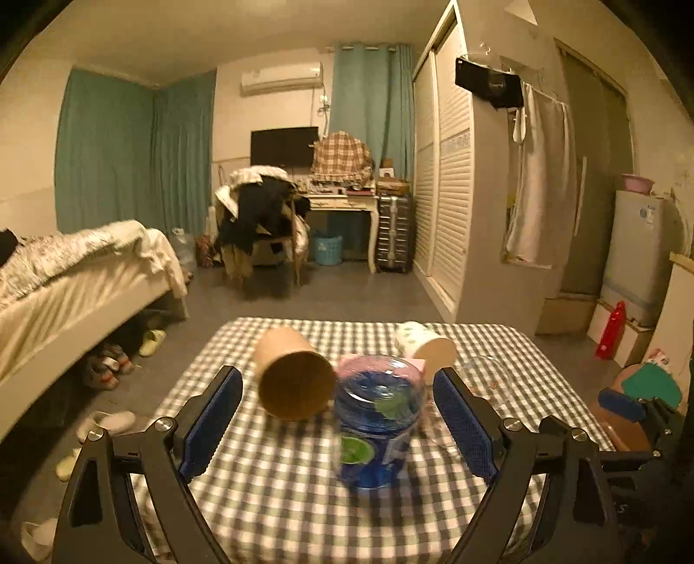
How far back from the lens is pixel (416,299)? A rough figure will do. Tell me briefly.
Answer: Depth: 1.9 meters.
What is the depth value of pixel (354,106)? A rough figure will do. Tell me briefly.
Answer: Estimated at 2.2 meters.
what depth is pixel (184,94) at
A rough figure will do. Tell me briefly.
Answer: Approximately 2.2 meters.
How far is pixel (129,343) from where the picture was taken? A rough figure will do. Answer in a sentence.
Answer: I'd say 1.2 meters.
Pixel (304,140) — depth? A rough figure will do. Tell me briefly.
Answer: Close to 2.4 meters.
which one is more distant pixel (168,431) or pixel (233,162)
Answer in a sentence.
Answer: Pixel (233,162) is farther.
Next, the distance between pixel (233,162) and pixel (416,299). A rough figure will do. Tell me briefly.
Answer: approx 2.4 meters
